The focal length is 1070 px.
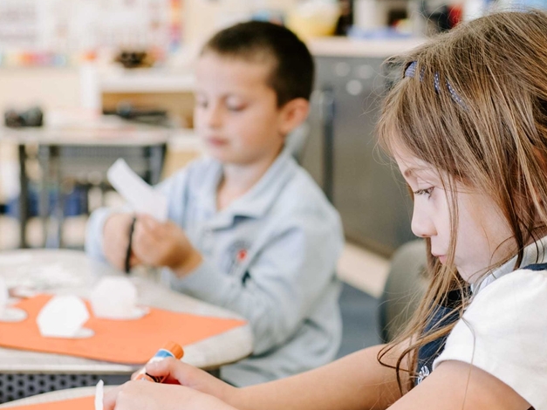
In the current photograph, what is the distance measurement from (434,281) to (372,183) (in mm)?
3841

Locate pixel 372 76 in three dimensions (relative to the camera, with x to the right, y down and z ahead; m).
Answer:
(0.43, -0.56, 4.64)

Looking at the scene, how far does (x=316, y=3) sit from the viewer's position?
5.81 metres

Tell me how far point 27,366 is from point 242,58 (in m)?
0.79

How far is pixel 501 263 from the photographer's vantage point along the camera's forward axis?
872 millimetres

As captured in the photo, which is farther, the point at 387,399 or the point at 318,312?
the point at 318,312

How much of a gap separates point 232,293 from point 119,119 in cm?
324

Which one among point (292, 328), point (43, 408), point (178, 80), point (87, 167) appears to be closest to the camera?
point (43, 408)

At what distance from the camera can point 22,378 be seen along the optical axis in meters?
1.39

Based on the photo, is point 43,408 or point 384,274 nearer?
point 43,408

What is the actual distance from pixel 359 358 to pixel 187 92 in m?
4.45

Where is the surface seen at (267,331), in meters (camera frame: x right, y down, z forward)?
(-0.01, 0.19, 1.61)

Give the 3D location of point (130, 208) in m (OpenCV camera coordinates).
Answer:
(-0.24, 0.01, 1.83)

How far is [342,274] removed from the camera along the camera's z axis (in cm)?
479

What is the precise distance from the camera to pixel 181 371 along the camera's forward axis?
105cm

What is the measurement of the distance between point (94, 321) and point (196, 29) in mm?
5718

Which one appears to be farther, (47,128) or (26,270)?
(47,128)

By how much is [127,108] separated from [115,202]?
79 centimetres

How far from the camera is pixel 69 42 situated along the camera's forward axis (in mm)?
6768

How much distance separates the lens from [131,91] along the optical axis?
211 inches

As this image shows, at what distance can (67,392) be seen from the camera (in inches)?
43.4

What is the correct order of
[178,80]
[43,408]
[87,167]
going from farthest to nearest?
[178,80] > [87,167] > [43,408]

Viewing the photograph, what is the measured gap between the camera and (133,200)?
5.06 feet
